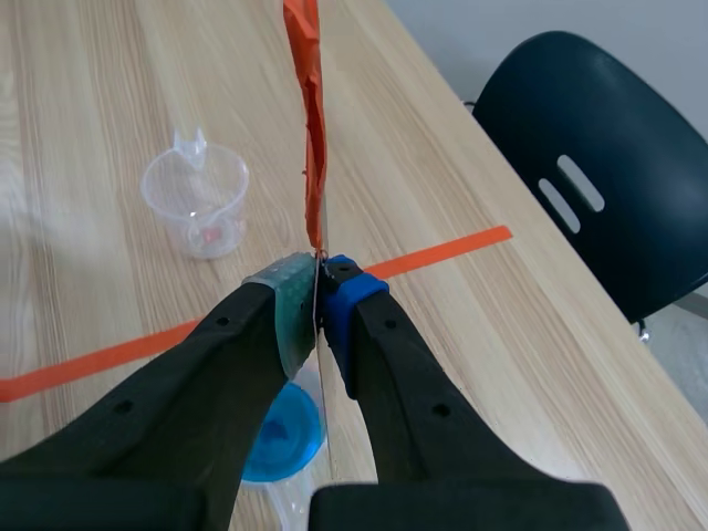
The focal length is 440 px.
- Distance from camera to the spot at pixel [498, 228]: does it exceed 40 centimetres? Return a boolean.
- True
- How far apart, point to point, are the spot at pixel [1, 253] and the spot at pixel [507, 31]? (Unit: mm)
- 1072 millimetres
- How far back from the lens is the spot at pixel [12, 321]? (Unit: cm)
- 39.6 centimetres
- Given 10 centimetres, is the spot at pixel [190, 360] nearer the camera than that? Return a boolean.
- True
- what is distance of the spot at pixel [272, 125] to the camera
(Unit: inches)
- 22.2 inches
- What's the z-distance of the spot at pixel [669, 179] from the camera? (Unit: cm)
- 54.3 centimetres
